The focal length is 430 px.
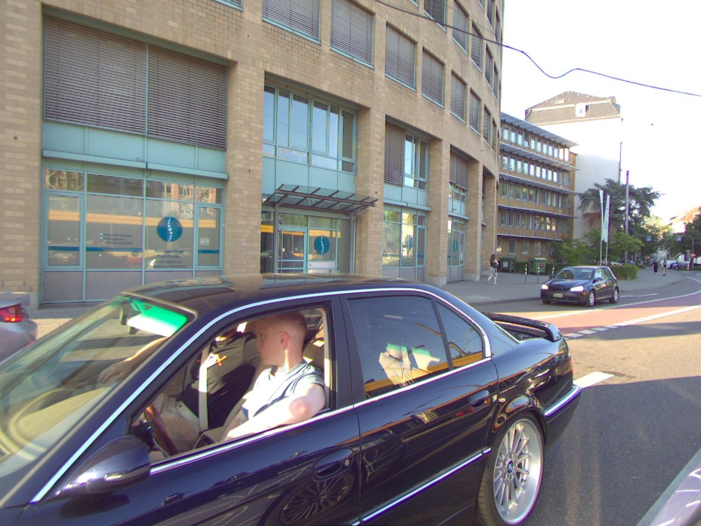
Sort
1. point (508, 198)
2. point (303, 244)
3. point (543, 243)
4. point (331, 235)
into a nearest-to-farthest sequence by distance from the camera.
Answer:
point (303, 244), point (331, 235), point (508, 198), point (543, 243)

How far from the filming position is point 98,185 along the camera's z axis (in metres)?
13.9

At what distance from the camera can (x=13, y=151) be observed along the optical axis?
977 cm

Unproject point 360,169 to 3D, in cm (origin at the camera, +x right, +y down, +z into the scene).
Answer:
(41, -348, 1685)

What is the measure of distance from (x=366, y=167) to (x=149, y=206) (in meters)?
7.92

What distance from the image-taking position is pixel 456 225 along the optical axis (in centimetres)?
2597

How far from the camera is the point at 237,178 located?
1284 cm

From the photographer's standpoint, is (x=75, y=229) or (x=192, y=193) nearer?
(x=75, y=229)

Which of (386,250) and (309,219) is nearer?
(309,219)

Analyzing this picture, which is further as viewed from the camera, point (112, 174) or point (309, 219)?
point (309, 219)

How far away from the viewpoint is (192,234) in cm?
1283

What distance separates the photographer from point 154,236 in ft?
40.2

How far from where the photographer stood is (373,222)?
16.7 m

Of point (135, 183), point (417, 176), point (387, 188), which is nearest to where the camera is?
point (135, 183)

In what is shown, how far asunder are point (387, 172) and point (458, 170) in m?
7.21

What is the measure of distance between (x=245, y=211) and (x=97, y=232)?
387 centimetres

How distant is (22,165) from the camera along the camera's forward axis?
9866 millimetres

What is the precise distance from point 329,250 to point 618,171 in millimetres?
57617

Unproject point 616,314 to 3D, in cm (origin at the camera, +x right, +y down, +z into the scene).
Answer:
(766, 144, 1244)

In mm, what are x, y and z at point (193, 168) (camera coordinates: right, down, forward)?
(-4511, -2621, 12534)

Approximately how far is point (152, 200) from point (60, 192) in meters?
2.13

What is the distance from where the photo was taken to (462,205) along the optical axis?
24972 millimetres

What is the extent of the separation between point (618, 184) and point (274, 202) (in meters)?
55.6
